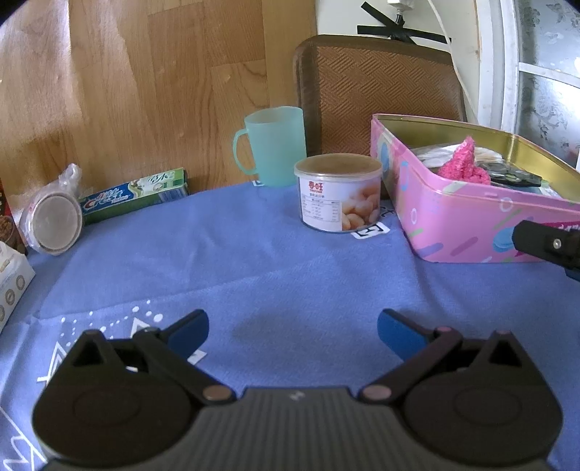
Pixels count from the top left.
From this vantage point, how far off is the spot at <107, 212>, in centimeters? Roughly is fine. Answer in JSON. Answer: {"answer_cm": 32}
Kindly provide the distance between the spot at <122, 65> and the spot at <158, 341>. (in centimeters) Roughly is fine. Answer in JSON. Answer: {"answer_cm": 43}
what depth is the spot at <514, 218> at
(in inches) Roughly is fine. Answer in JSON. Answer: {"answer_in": 6}
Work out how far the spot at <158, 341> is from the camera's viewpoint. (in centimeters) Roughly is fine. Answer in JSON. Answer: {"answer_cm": 8}
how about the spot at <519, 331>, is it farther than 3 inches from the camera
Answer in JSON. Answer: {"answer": true}
